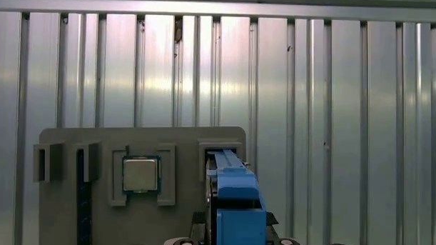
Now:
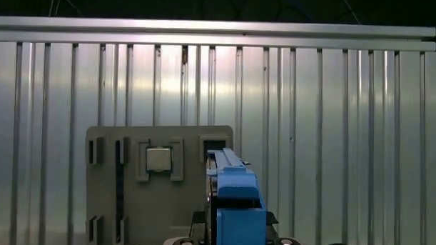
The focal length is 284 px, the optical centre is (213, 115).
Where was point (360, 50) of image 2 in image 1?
[420, 23]
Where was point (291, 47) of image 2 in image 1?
[325, 19]
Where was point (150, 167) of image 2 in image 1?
[129, 186]
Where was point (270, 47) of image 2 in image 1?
[296, 18]
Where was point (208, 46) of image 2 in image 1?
[211, 16]
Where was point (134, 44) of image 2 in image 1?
[108, 14]
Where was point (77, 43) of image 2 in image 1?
[28, 12]
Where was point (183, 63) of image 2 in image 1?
[176, 42]
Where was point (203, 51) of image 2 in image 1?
[203, 24]
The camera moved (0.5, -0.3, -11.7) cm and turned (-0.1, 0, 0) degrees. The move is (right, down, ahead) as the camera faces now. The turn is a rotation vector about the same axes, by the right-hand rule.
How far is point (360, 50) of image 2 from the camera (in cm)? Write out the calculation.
Match in image 1: (420, 23)
Lens distortion: small
Without the rotation = (420, 23) rotated by (0.1, 0, 0) degrees = (420, 22)
Shift in x = 420 - 360 = 60 px
Pixels from centre = 420 - 213 = 207 px
Depth = (focal length * move right - pixels from centre * move ahead) / shift = (284 * 0.5 - 207 * (-11.7)) / 60 = (142 - (-2421.9)) / 60 = 2563.9 / 60 = 42.7 cm
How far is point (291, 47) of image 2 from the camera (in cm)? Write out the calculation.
Match in image 1: (325, 19)
Lens distortion: small
Without the rotation = (325, 19) rotated by (0.1, 0, 0) degrees = (325, 18)
Shift in x = 325 - 291 = 34 px
Pixels from centre = 325 - 213 = 112 px
Depth = (focal length * move right - pixels from centre * move ahead) / shift = (284 * 0.5 - 112 * (-11.7)) / 34 = (142 - (-1310.4)) / 34 = 1452.4 / 34 = 42.7 cm
